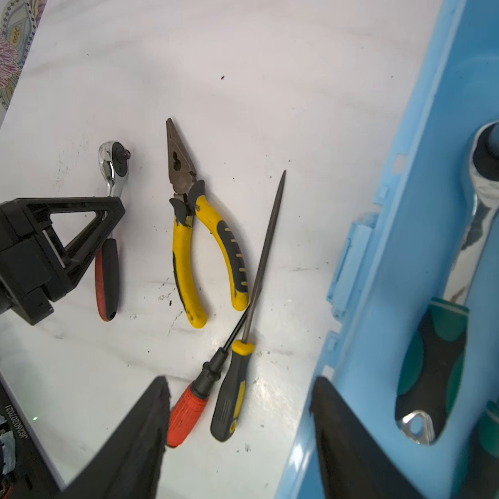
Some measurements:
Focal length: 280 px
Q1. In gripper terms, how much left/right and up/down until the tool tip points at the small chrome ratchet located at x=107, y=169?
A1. 11.3 cm to the left; 2.5 cm up.

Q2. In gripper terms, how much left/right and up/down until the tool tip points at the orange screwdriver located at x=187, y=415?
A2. 3.4 cm to the left; 10.6 cm down.

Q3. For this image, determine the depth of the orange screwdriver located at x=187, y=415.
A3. 19.6 cm.

